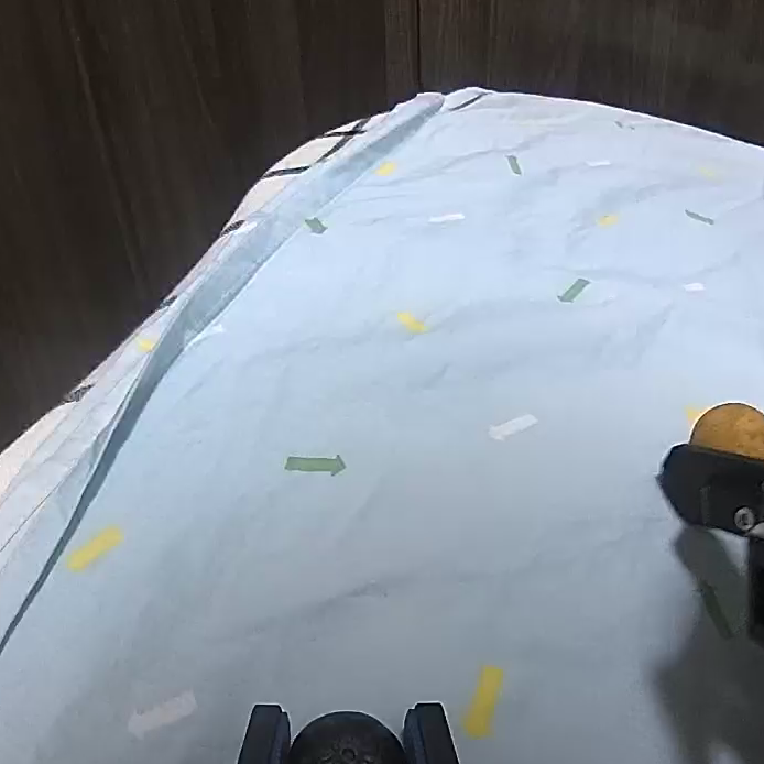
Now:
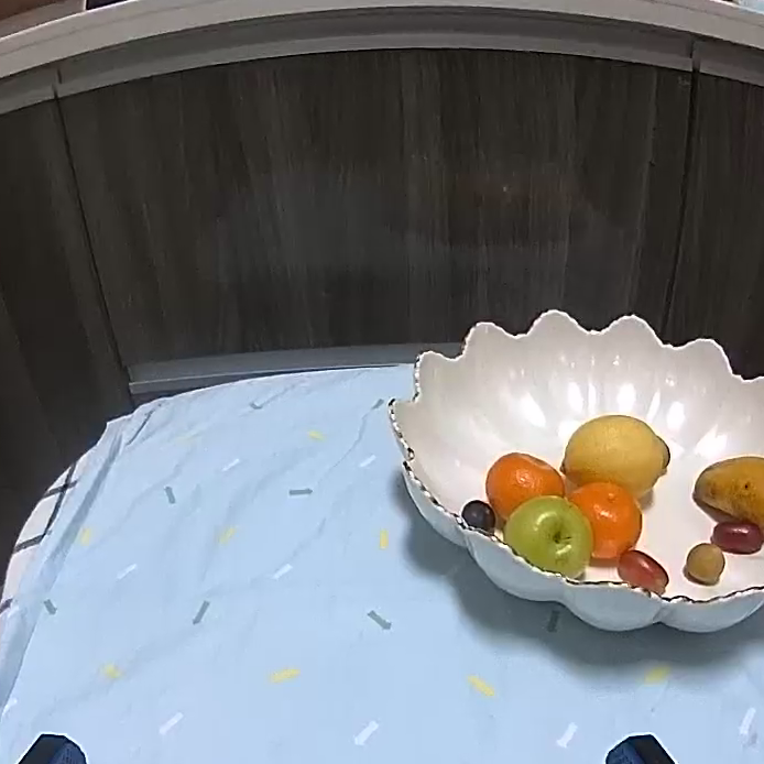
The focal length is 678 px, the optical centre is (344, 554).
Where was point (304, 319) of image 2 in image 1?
[658, 87]
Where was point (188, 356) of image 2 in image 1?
[506, 88]
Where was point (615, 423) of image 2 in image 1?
out of view
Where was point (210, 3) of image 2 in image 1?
out of view
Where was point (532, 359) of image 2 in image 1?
out of view
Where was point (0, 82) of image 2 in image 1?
out of view
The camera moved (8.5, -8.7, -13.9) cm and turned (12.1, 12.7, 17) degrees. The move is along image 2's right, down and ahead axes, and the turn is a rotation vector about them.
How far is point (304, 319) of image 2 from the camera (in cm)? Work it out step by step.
Match in image 1: (658, 87)
Lens distortion: too large to triangulate
Estimated depth ≈ 65.8 cm
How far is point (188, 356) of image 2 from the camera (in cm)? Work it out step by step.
Match in image 1: (506, 88)
Lens distortion: too large to triangulate
Estimated depth ≈ 68.9 cm
